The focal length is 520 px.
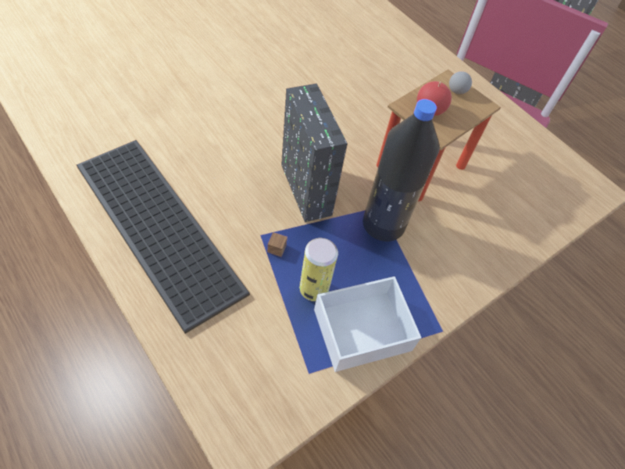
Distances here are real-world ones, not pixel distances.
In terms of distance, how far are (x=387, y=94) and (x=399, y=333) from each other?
0.619 m

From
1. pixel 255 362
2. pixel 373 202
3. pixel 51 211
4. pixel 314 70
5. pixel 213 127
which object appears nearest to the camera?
pixel 255 362

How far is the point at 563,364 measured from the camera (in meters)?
1.915

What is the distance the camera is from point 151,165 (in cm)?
105.7

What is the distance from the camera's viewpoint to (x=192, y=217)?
3.266 ft

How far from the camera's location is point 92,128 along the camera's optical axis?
1.115 metres

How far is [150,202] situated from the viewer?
1.002 m

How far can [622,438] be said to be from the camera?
1.783 meters

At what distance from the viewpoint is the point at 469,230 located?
1057mm

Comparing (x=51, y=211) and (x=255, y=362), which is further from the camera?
(x=51, y=211)

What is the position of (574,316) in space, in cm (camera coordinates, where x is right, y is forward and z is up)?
(102.3, 203.2, -31.9)

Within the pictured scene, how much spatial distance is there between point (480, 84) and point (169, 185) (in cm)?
81.1

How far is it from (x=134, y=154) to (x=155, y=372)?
37.59 inches

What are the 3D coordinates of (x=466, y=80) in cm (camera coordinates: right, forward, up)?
(29.1, 98.5, 29.2)

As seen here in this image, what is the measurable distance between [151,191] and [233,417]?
0.461 metres

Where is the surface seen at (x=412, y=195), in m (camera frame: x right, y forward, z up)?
(0.174, 0.904, 0.069)

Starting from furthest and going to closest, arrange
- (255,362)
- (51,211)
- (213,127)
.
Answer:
(51,211) → (213,127) → (255,362)

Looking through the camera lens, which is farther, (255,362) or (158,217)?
(158,217)

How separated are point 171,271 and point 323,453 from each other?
40.15 inches

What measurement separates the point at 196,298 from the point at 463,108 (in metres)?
0.613

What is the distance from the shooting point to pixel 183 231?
0.973 metres

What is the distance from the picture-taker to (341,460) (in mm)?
1661
